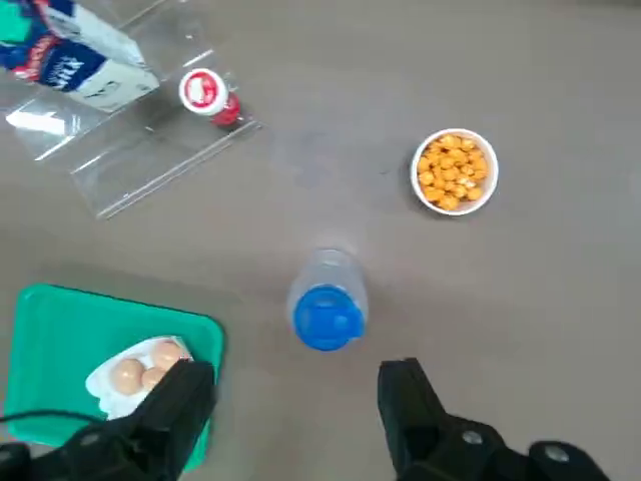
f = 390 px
Need depth of the blue cap at (327, 316) from the camera. (in inches) Digits only.
=> 14.5
Estimate the extra distance from the camera to the point at (345, 56) compared with the point at (113, 64). (in inches) Digits only.
=> 6.6
The point at (48, 77) closer than 10in to the lens? Answer yes or no.
=> no
The point at (354, 288) nearer to the lens than the point at (266, 115)? Answer yes or no.
=> yes
